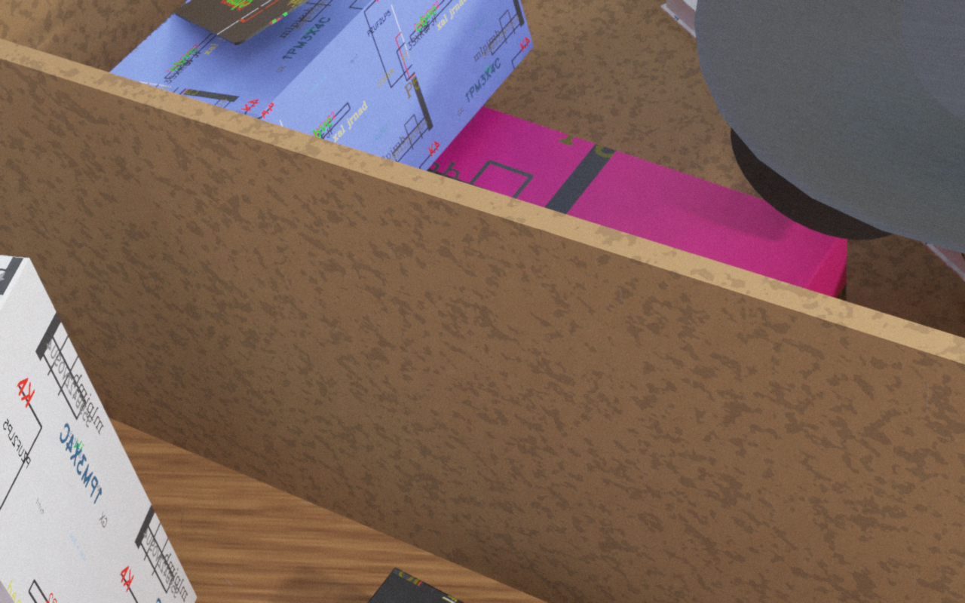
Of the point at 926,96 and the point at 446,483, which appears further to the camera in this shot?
the point at 446,483

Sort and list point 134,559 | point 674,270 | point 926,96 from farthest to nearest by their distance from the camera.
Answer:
point 134,559 → point 926,96 → point 674,270

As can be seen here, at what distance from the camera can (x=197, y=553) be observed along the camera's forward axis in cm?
55.2

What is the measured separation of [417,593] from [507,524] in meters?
0.032

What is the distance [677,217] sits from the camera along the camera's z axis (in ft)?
1.847

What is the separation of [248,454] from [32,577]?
0.124 meters

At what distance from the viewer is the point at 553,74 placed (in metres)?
0.675

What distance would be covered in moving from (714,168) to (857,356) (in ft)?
0.896

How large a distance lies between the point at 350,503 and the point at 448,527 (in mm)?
39

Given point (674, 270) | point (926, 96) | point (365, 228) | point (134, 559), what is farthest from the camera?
point (134, 559)

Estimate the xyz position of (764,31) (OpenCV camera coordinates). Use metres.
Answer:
(0.078, -0.075, 0.482)

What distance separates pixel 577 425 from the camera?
439 millimetres

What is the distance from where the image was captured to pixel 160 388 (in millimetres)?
556

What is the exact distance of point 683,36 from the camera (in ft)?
2.226

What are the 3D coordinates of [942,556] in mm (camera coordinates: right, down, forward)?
(105, 58, 398)

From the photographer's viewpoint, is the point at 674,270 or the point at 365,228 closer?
the point at 674,270

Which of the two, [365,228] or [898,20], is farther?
[898,20]

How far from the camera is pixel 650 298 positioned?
385mm

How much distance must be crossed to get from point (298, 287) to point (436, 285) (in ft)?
0.172

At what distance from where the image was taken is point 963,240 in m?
0.394

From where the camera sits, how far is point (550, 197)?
1.893 feet

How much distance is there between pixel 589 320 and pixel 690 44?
29.6 centimetres

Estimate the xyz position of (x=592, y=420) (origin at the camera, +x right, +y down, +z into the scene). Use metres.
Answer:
(0.027, 0.030, 0.434)
